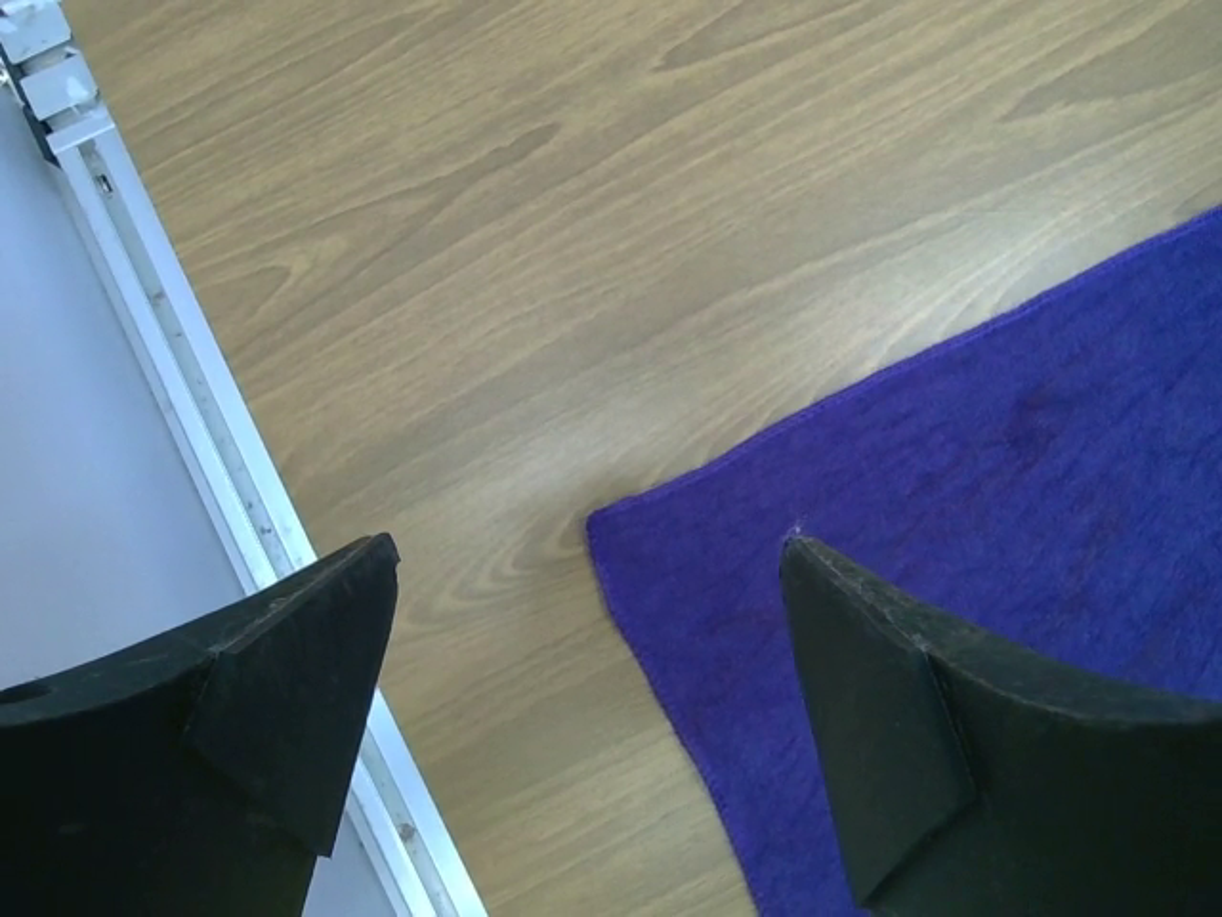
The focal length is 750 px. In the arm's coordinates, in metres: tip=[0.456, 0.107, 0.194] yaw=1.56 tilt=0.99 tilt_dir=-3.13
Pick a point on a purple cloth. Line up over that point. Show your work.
Purple cloth: pixel (1024, 472)
Spot straight below the gripper: (615, 546)
Offset right in the picture ≈ 0.178 m
Offset up in the picture ≈ 0.031 m
Picture right, in the arm's axes = (cos(yaw), sin(yaw)) = (cos(1.56), sin(1.56)) = (0.011, 1.000)
Picture up, in the arm's axes = (-sin(yaw), cos(yaw)) = (-1.000, 0.011)
Move = offset right × picture right + offset up × picture up = 0.178 × (0.011, 1.000) + 0.031 × (-1.000, 0.011) = (-0.029, 0.178) m
Goal = tip + move = (0.456, 0.107) + (-0.029, 0.178) = (0.427, 0.285) m
Length of the move = √((-0.029)² + 0.178²) = 0.180 m
Already lined up (within 0.02 m)? 0.180 ≥ 0.02, so no
